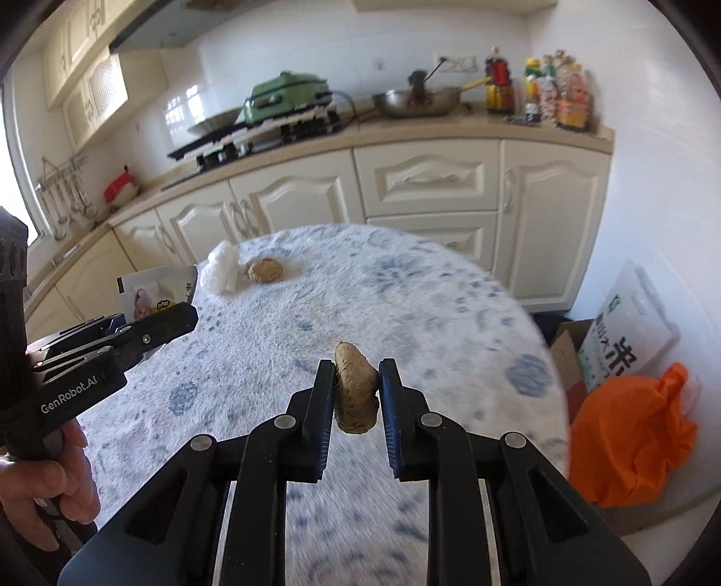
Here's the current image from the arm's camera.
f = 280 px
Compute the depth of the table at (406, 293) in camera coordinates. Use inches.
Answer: About 10.7 inches from the camera.
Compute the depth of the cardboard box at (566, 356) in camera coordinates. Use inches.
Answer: About 27.3 inches from the camera.
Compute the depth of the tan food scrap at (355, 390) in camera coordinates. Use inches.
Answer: About 4.2 inches from the camera.
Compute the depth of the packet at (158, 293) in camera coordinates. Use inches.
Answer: About 5.6 inches from the camera.
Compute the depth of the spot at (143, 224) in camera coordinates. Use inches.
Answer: About 36.1 inches from the camera.
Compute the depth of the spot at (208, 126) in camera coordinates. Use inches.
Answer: About 32.5 inches from the camera.
